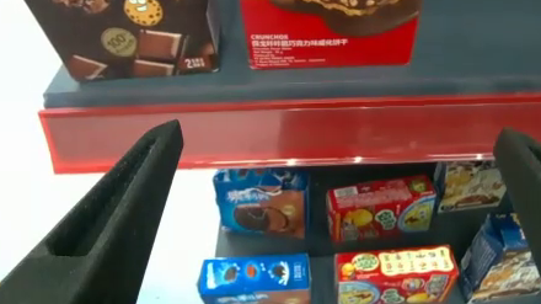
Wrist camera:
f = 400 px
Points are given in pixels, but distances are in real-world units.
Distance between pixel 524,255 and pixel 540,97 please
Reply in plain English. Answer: The actual distance between pixel 524,255 and pixel 540,97 is close to 29.5 centimetres.
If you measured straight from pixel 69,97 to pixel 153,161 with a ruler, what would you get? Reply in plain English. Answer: Going straight from pixel 69,97 to pixel 153,161 covers 18.1 centimetres.
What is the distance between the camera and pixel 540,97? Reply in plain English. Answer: From the viewpoint of this photo, pixel 540,97 is 22.0 centimetres away.
